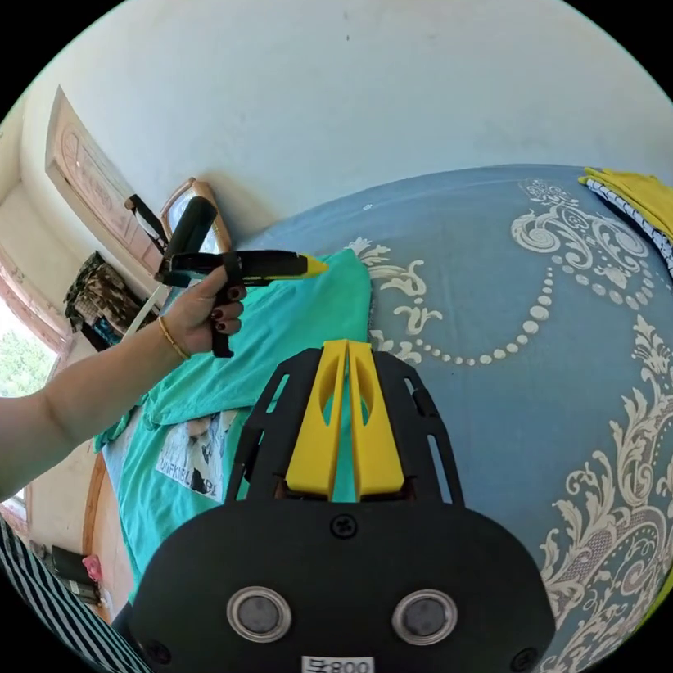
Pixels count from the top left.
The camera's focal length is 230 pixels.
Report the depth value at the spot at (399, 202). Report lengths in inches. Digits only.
16.0
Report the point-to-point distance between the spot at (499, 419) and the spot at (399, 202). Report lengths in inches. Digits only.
16.8
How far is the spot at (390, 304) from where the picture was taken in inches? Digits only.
10.4
